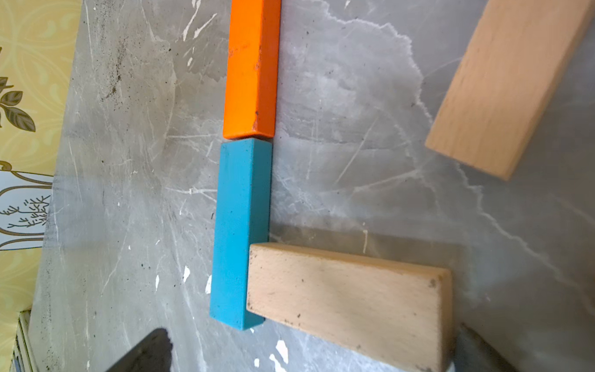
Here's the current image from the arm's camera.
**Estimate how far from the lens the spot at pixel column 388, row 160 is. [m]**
0.120 m.

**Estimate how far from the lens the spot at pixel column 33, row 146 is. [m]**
0.484 m.

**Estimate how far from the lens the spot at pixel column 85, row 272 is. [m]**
0.341 m.

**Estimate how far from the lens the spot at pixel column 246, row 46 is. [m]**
0.162 m.

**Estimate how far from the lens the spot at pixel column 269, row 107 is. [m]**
0.160 m.

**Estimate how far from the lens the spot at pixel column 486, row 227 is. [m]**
0.096 m.

